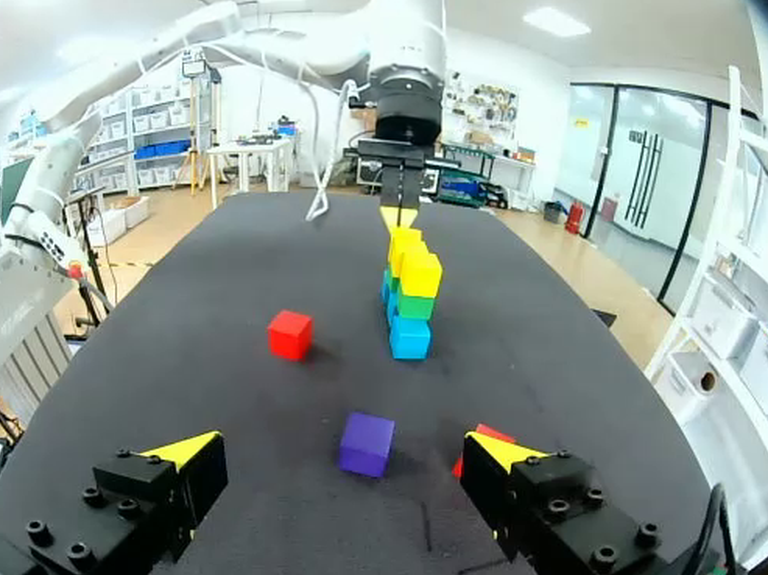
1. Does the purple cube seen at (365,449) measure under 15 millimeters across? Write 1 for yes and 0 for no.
0
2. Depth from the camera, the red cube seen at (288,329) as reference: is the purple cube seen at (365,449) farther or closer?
Closer.
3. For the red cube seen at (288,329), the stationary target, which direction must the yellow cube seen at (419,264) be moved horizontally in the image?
Left.
